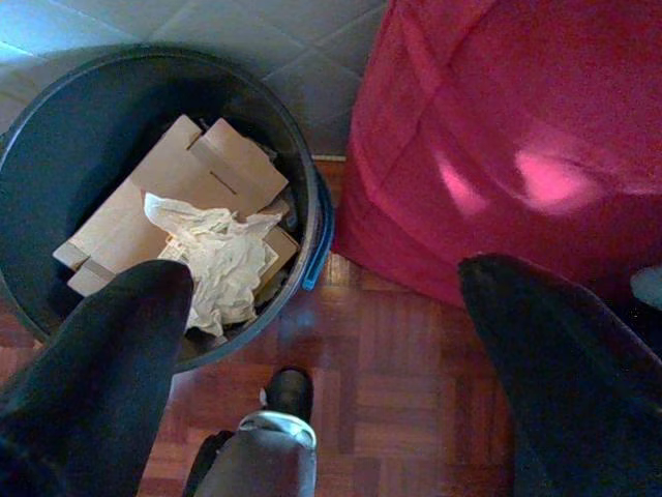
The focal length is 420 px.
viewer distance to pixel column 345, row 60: 15.3 inches
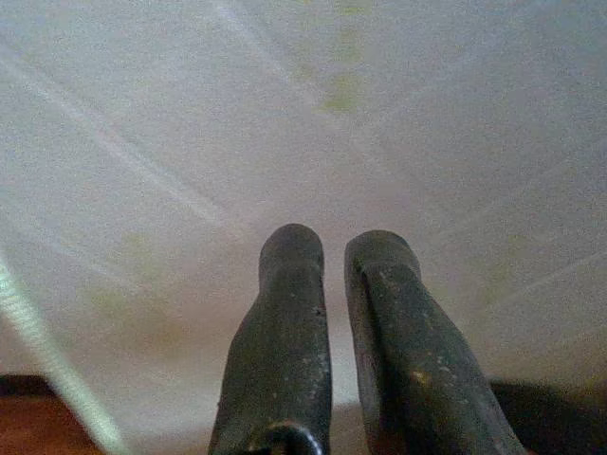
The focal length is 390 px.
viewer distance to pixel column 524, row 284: 13.0 inches
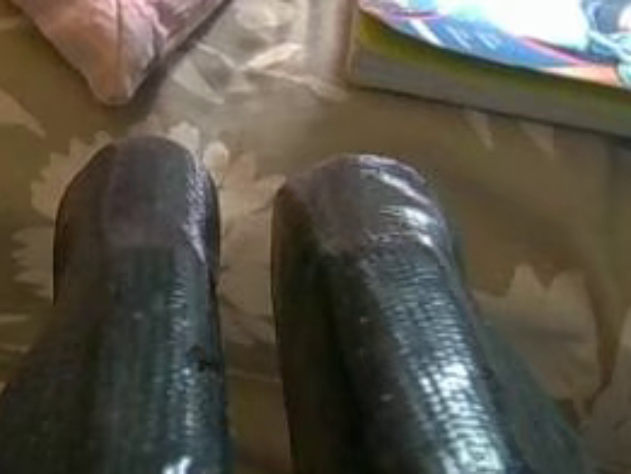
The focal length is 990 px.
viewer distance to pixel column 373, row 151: 13.6 inches
